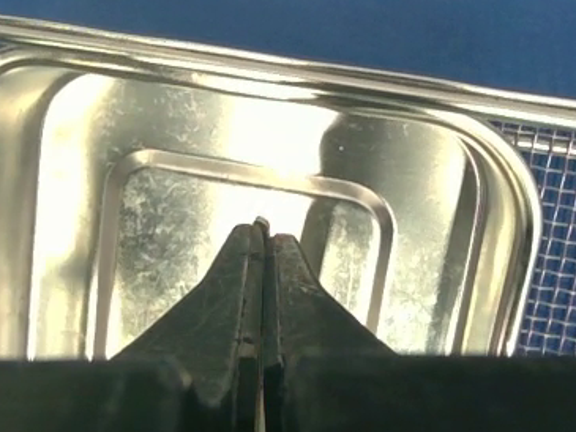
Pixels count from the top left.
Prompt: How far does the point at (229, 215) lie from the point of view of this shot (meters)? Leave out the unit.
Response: 0.220

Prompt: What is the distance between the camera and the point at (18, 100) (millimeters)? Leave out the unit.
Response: 200

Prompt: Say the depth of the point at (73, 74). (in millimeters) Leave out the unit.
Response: 210

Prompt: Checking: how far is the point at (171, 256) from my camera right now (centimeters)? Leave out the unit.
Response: 22.6

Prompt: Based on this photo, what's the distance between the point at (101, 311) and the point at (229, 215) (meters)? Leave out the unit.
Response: 0.057

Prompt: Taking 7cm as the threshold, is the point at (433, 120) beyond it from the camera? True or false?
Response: true

